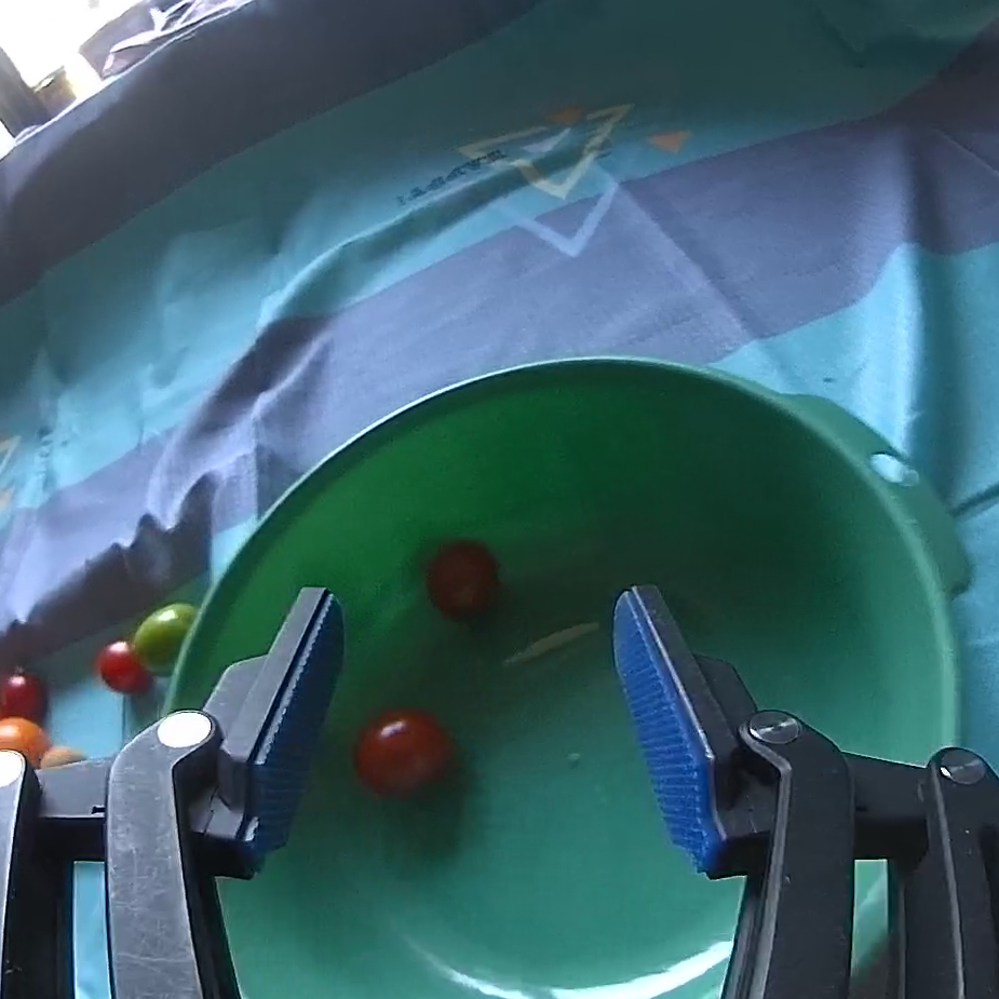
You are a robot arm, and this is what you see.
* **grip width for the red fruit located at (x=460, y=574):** 25 mm
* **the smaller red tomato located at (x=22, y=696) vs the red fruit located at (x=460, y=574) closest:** The red fruit
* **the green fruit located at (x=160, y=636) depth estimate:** 262 mm
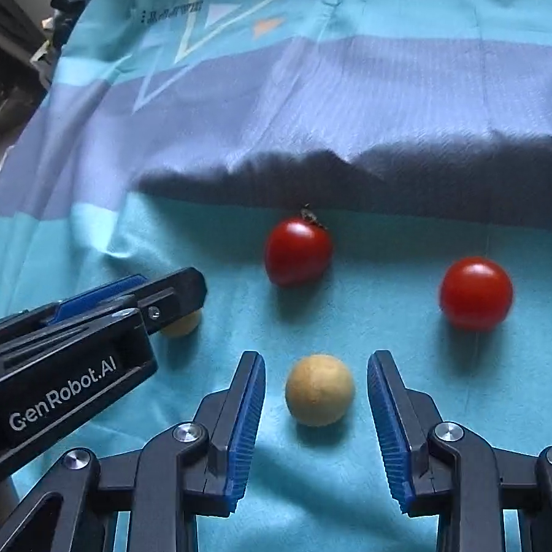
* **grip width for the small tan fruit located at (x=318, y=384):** 25 mm
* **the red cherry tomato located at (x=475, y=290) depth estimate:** 123 mm
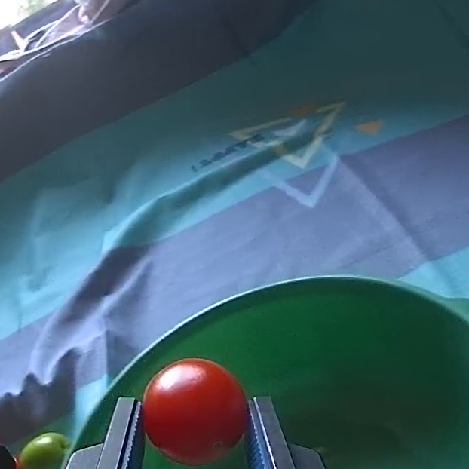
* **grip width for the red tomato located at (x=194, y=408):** 26 mm
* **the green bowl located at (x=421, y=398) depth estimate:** 205 mm
